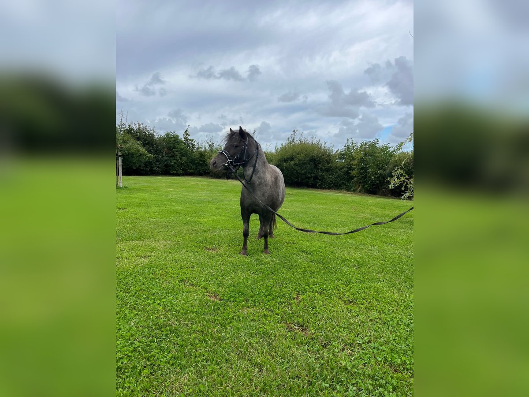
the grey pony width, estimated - 0.45 m.
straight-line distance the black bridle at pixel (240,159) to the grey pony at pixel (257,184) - 0.31 m.
